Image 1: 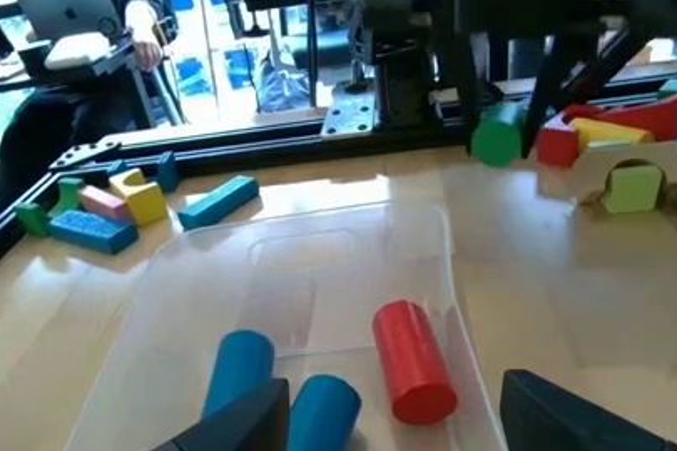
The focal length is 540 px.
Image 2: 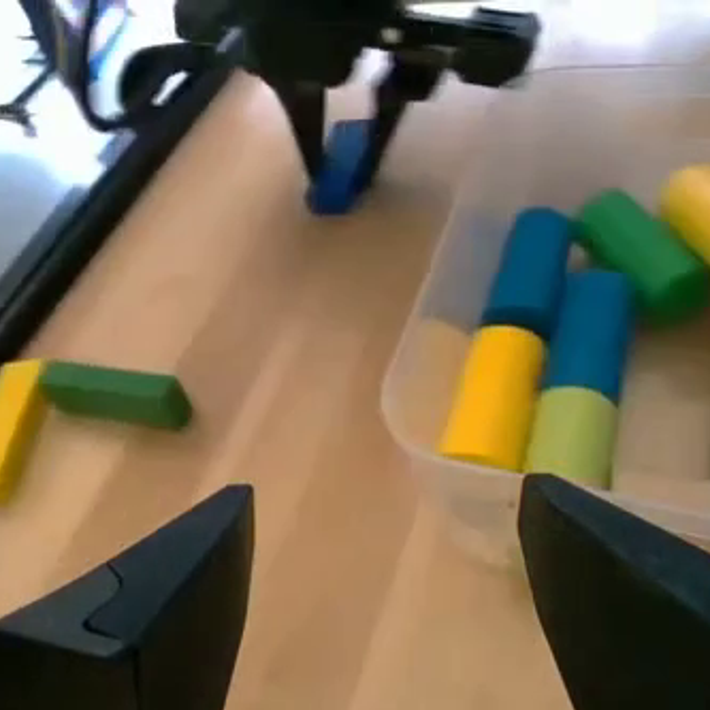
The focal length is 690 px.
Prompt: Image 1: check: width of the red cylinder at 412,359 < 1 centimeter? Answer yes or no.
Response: no

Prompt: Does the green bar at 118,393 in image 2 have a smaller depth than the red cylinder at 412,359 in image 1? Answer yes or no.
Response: no

